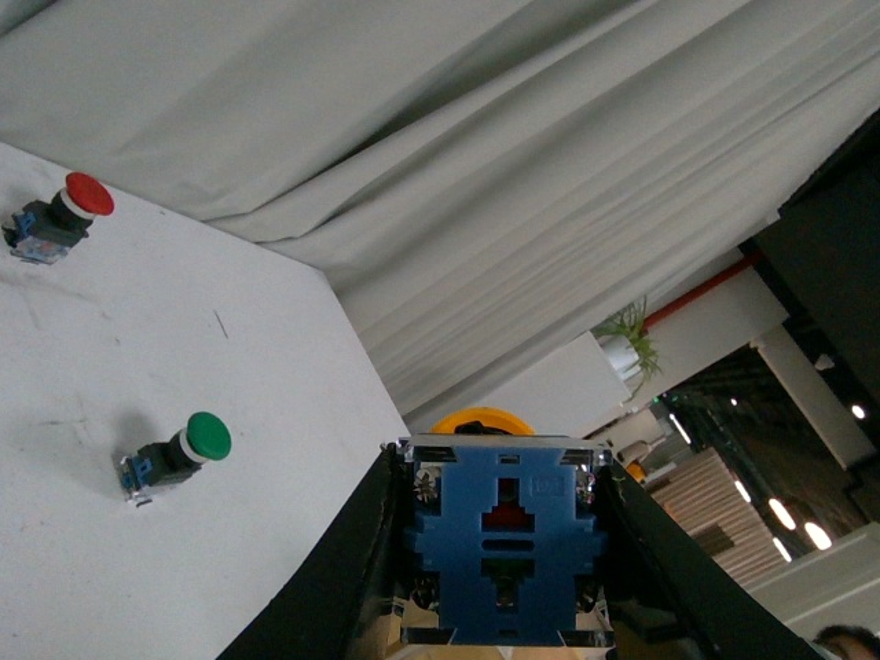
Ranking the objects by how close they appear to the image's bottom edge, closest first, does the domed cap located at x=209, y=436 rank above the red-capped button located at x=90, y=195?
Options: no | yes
yes
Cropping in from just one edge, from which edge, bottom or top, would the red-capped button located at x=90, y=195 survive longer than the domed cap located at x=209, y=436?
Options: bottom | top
bottom
